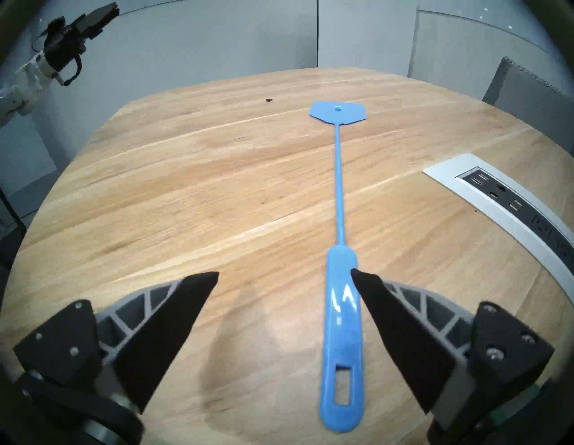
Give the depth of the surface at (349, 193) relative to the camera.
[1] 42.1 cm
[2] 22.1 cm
[2]

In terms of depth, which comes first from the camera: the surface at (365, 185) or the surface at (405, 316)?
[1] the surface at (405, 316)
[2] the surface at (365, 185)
[1]

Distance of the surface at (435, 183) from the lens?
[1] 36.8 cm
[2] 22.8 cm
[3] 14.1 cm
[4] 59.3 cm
[2]

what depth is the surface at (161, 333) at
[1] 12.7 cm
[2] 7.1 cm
[2]

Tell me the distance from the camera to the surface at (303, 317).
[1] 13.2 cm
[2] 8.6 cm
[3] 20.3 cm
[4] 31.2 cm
[1]

